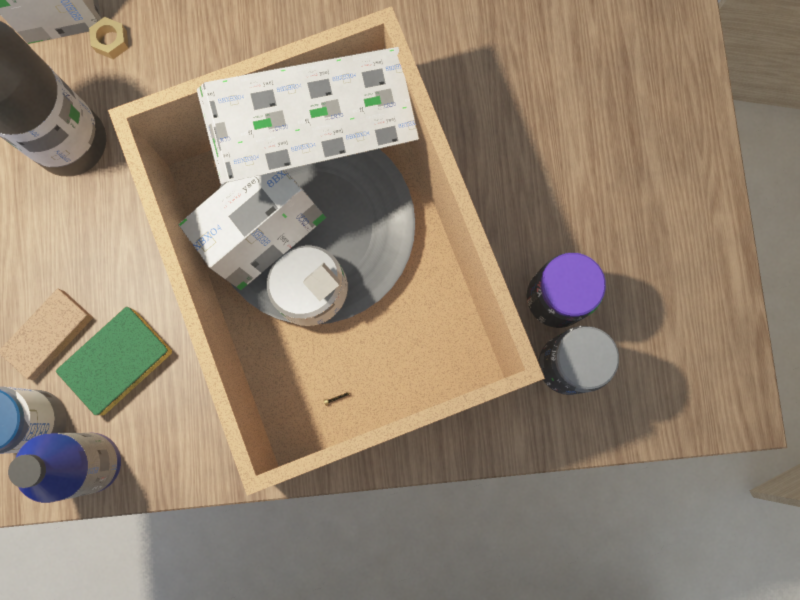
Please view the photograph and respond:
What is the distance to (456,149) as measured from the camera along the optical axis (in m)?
1.065

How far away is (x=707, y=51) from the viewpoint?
3.553 ft

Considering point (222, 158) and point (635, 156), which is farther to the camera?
point (635, 156)

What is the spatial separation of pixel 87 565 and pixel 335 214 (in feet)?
3.228

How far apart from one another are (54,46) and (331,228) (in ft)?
1.315

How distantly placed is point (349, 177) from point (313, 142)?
0.583 ft

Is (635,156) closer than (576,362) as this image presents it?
No

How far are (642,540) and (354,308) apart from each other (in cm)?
93.0

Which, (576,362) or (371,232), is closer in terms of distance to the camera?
(576,362)

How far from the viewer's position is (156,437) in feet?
3.343

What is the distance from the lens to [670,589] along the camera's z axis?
65.32 inches

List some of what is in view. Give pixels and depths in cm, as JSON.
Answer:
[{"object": "nut", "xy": [103, 30], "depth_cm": 107.3}, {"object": "jar", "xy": [566, 290], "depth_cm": 94.1}]

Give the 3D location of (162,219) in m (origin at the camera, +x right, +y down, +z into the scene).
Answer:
(-0.230, -0.078, 0.879)

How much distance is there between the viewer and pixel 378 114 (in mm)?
899

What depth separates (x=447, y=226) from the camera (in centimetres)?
101.4

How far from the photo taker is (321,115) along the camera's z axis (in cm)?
87.7

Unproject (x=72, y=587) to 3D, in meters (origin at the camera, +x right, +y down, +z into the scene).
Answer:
(-0.599, 0.525, 1.656)

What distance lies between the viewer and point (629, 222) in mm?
1054
